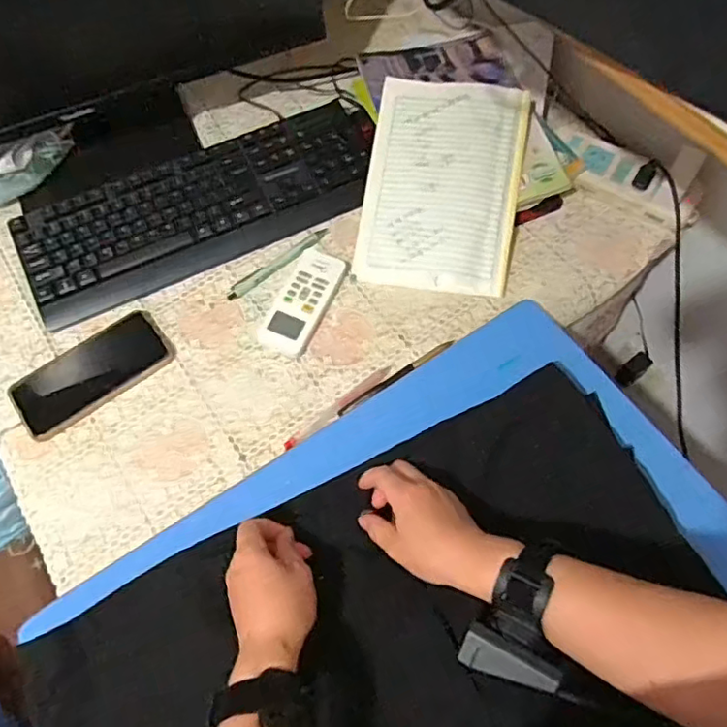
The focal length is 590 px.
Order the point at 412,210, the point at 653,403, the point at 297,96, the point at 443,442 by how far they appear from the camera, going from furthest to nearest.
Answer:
the point at 653,403 > the point at 297,96 > the point at 412,210 > the point at 443,442

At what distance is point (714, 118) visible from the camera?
0.37 m

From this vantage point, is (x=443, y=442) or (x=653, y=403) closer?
(x=443, y=442)

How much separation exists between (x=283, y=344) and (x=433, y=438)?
208 mm

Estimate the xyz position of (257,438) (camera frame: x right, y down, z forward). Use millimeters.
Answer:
(-111, 78, 620)

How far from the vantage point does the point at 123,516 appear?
1.929 ft

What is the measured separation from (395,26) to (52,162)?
1.737ft

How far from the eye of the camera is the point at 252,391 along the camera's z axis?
25.34 inches

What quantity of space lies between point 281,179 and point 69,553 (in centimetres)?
47.8

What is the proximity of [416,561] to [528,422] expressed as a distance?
176 mm

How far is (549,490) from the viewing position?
0.53 meters

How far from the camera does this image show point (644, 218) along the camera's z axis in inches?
28.41

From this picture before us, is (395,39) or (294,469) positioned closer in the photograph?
(294,469)

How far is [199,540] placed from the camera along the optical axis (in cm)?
52.5

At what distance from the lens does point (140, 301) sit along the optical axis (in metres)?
0.69

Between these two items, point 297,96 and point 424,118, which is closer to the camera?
point 424,118

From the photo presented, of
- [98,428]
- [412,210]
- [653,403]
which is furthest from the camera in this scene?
[653,403]

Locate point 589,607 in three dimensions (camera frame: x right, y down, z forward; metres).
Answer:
(0.148, 0.159, 0.388)

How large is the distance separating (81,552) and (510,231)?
1.867 ft

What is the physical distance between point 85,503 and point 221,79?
1.880 ft

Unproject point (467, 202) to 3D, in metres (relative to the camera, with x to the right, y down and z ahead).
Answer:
(0.122, -0.190, 0.698)

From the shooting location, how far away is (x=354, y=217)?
2.387ft

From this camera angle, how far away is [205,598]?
50.6 cm
